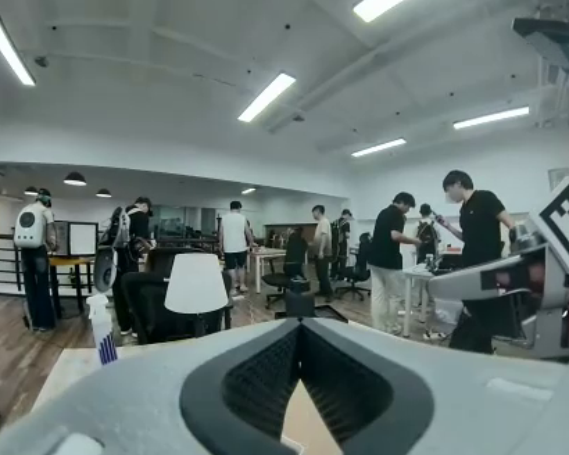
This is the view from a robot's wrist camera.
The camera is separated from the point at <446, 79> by 217.4 cm.
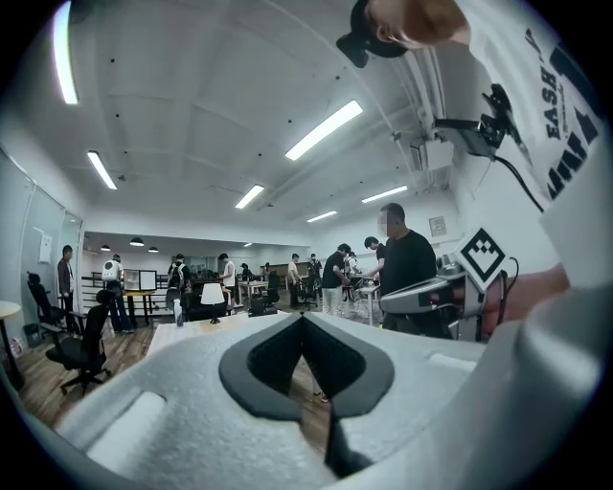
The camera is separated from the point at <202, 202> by 374.0 cm.
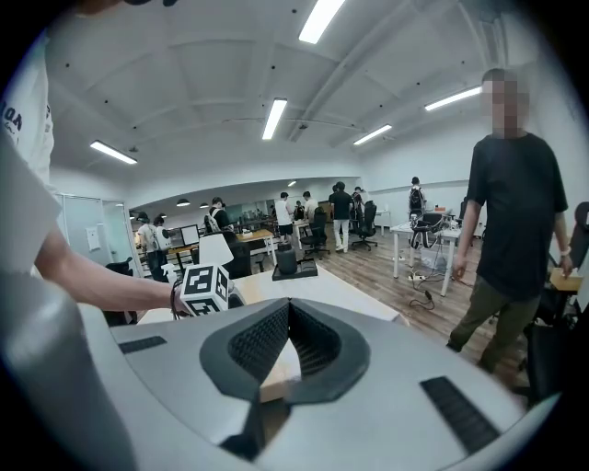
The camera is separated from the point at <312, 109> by 250.6 cm.
